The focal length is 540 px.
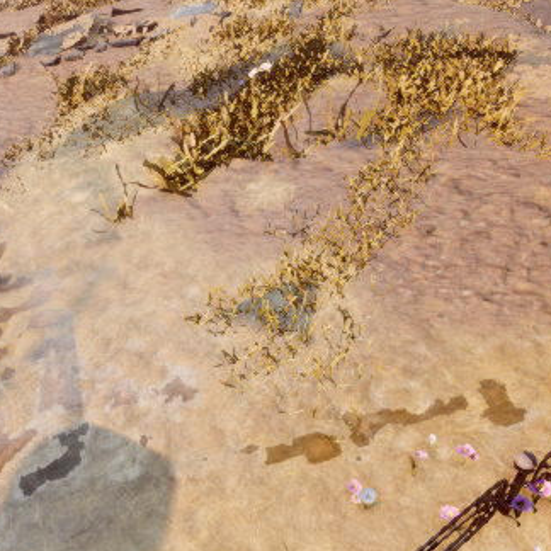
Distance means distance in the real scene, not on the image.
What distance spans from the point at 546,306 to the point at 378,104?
4.95 meters

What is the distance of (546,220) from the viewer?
827 cm

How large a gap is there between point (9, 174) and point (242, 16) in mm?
7647

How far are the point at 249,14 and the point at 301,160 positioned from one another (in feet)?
26.3

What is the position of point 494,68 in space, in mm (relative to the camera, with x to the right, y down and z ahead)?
(3862, -3578, 11414)

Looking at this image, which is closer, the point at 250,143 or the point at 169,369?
the point at 169,369

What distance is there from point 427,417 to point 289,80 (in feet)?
28.8

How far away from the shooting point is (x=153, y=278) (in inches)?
338

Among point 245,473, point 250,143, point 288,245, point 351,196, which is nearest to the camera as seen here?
point 245,473

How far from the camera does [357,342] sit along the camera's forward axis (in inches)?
277

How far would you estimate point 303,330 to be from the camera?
22.9ft

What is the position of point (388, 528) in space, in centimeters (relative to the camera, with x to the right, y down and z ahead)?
(110, 247, 510)

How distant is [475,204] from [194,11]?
13.4m

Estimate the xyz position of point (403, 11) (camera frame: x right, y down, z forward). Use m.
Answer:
(2.90, -6.06, 14.92)

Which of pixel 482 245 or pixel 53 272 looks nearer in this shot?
pixel 482 245

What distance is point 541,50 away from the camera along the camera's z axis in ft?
40.0

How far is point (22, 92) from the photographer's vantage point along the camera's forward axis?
1615 centimetres

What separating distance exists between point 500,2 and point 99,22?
12.2 metres

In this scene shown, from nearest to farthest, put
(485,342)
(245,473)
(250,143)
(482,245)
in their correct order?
(245,473)
(485,342)
(482,245)
(250,143)

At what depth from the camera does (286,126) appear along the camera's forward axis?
34.0ft

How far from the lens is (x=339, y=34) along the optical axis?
1436cm

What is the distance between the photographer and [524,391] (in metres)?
6.14

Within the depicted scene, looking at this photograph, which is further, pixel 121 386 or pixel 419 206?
pixel 419 206
